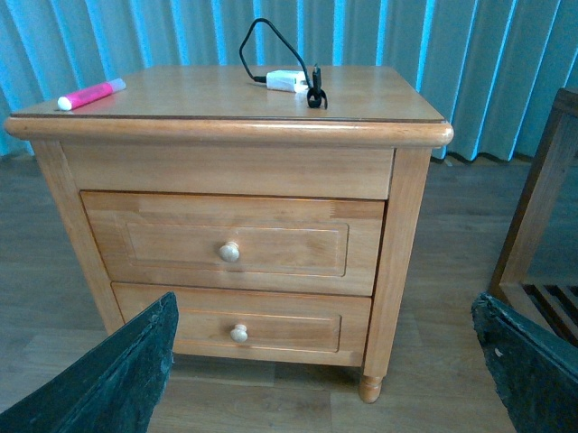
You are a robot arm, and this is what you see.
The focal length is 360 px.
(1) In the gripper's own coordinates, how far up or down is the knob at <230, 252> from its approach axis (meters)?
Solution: It's 0.185 m down in the gripper's frame.
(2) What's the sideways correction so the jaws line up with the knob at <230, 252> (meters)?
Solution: My estimate is 0.082 m left.
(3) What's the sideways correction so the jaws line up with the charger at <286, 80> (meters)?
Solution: My estimate is 0.014 m left.
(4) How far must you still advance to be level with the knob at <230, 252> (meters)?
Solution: Approx. 0.289 m.
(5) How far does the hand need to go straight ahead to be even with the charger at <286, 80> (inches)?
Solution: The charger at <286, 80> is 17.1 in ahead.
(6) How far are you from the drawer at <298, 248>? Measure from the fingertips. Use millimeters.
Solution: 353 mm, roughly.
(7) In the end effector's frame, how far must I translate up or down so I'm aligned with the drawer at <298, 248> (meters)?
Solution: Go 0.187 m down.
